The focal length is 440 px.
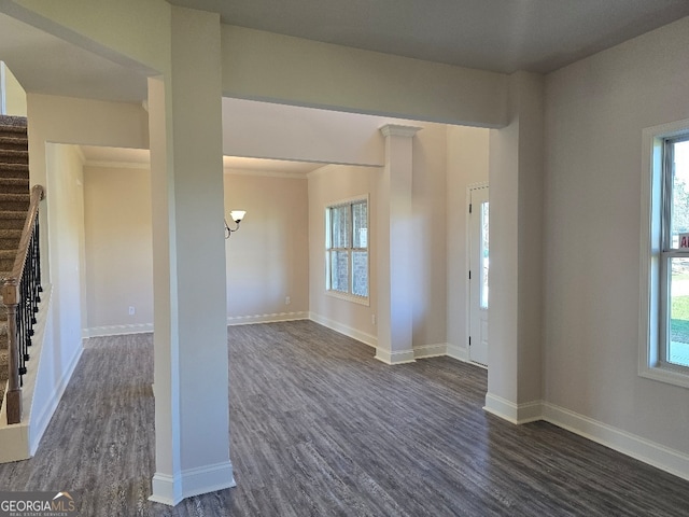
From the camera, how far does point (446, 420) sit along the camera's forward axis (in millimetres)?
3586

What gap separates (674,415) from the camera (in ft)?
8.98

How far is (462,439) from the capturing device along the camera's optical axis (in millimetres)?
3223

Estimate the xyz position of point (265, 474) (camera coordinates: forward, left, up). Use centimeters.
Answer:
(277, 50, -137)

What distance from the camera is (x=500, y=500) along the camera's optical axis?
2.45m

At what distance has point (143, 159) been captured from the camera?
6809mm

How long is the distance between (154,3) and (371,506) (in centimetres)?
298

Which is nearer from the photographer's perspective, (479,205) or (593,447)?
(593,447)

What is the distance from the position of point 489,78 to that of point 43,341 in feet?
13.8

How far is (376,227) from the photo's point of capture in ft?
19.9

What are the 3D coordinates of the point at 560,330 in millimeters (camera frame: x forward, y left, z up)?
(3484, -1721, -571)

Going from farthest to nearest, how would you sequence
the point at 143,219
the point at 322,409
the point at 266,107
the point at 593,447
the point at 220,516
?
1. the point at 143,219
2. the point at 266,107
3. the point at 322,409
4. the point at 593,447
5. the point at 220,516

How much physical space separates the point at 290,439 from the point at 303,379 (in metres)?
1.47

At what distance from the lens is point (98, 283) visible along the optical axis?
22.5 ft

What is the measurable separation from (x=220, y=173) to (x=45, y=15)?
3.43 ft

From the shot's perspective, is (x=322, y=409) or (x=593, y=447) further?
(x=322, y=409)

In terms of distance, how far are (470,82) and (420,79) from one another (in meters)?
0.48

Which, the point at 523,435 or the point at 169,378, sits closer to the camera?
the point at 169,378

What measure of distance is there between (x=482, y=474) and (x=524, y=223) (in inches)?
75.3

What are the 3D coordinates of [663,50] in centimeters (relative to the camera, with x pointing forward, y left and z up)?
(277, -202, 132)

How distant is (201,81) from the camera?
253 centimetres

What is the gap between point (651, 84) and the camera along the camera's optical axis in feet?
9.32

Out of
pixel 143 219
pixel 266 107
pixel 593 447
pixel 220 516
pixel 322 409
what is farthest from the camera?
pixel 143 219
